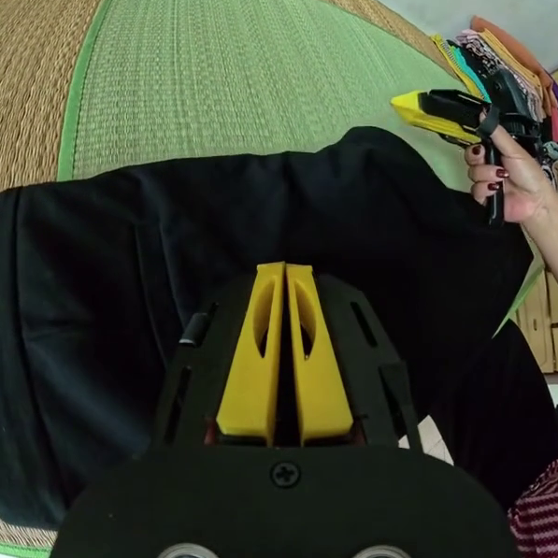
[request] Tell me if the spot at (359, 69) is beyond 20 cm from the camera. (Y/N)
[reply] Y.
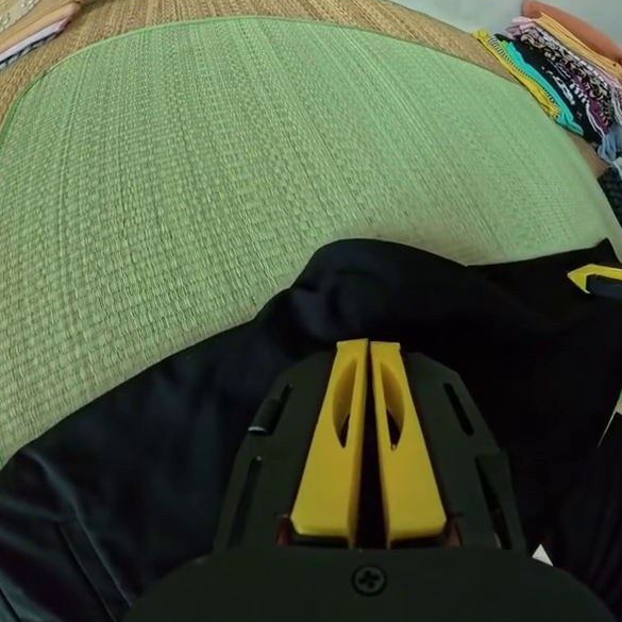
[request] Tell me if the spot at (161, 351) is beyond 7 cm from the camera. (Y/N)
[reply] Y.
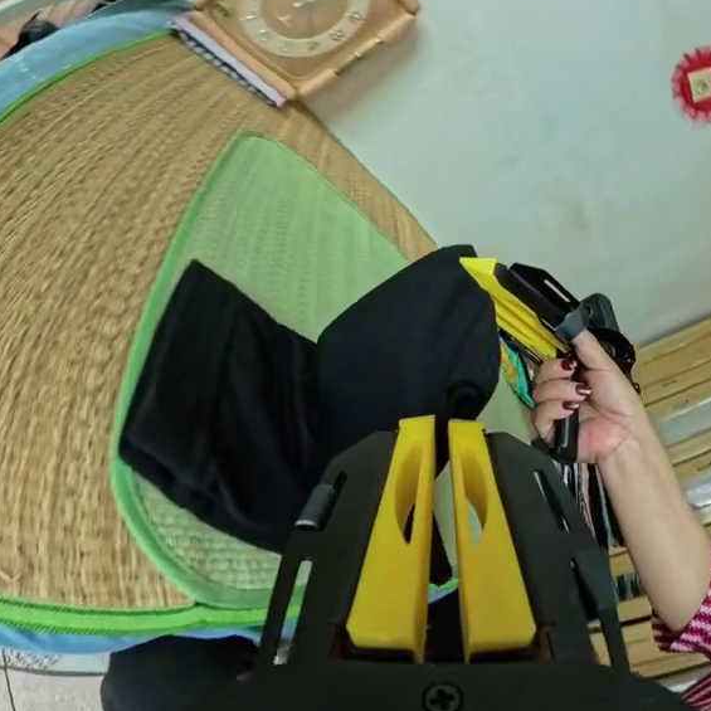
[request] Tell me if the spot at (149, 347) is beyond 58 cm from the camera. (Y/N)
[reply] N.
